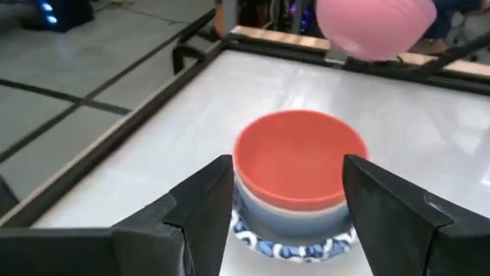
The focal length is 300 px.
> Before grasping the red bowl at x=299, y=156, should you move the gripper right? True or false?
true
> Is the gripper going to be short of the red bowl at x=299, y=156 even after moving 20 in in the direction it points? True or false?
false
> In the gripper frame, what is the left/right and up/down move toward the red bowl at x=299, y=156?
right by 1.6 in; down by 5.0 in
